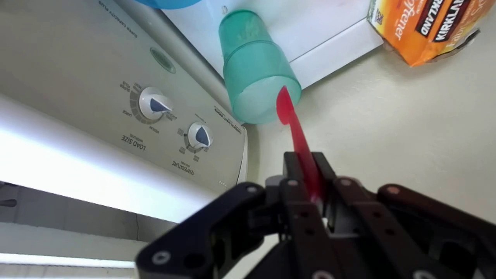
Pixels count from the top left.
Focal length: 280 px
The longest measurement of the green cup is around 15.5 centimeters.
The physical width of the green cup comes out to 7.8 centimeters.
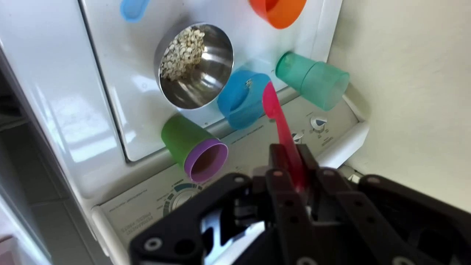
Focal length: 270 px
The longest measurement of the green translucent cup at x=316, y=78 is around 15.2 centimeters.
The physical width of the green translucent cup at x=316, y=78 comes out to 7.6 centimeters.
